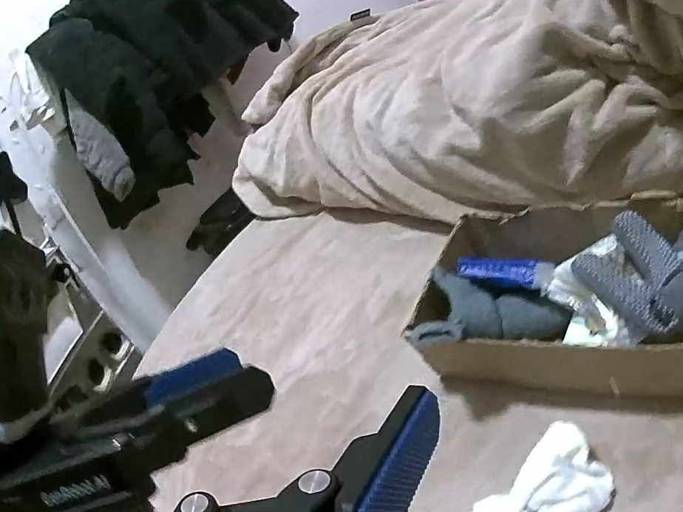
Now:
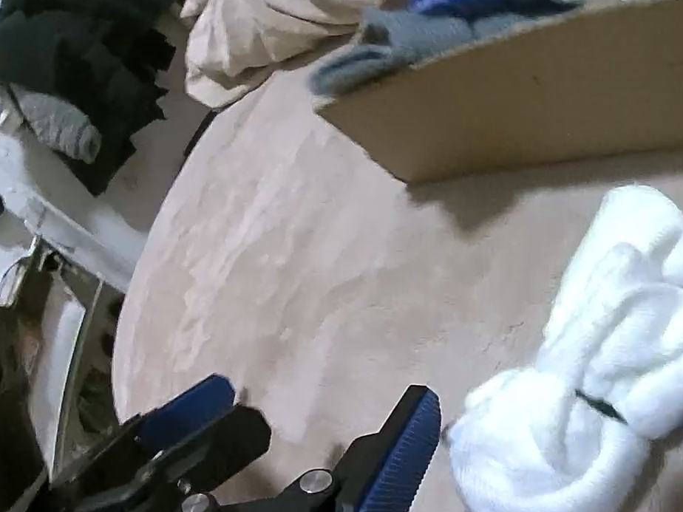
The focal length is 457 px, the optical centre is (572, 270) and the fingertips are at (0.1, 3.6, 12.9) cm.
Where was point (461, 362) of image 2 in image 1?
[466, 489]
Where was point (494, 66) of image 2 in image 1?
[506, 351]
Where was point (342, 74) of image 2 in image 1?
[428, 341]
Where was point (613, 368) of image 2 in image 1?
[542, 500]
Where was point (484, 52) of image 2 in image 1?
[502, 347]
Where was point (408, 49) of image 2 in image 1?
[462, 328]
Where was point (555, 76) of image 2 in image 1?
[536, 360]
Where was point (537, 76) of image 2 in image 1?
[527, 359]
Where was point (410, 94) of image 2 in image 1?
[458, 349]
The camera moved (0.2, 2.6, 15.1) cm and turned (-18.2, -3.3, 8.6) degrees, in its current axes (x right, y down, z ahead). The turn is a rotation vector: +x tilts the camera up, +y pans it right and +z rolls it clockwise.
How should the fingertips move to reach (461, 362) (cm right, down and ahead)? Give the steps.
Match in image 1: (466, 489)
Lens distortion: too large to triangulate
Estimated depth: about 15.1 cm
Right of the camera = (x - centre x) * depth / focal length = (461 - 572) * 15.1 / 457 = -3.7 cm
Down from the camera = (y - centre y) * depth / focal length = (362 - 270) * 15.1 / 457 = 3.0 cm
From the fingertips = (right, down, depth) - fingertips = (-3.7, 3.0, 15.1) - (0.1, 3.6, 12.9) = (-3.8, -0.6, 2.2) cm
If I closed now, would that point be between the fingertips? no
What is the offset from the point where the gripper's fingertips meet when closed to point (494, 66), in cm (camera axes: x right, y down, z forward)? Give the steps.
Match in image 1: (506, 351)
Lens distortion: too large to triangulate
Estimated depth: about 12.4 cm
Right of the camera: about -2.3 cm
Down from the camera: about -6.0 cm
From the fingertips = (right, down, depth) - fingertips = (-2.3, -6.0, 12.4) - (0.1, 3.6, 12.9) = (-2.4, -9.6, -0.5) cm
If I closed now, would that point be between the fingertips? no
